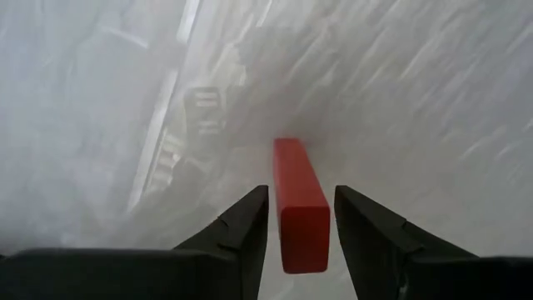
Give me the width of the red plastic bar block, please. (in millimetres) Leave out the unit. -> 16
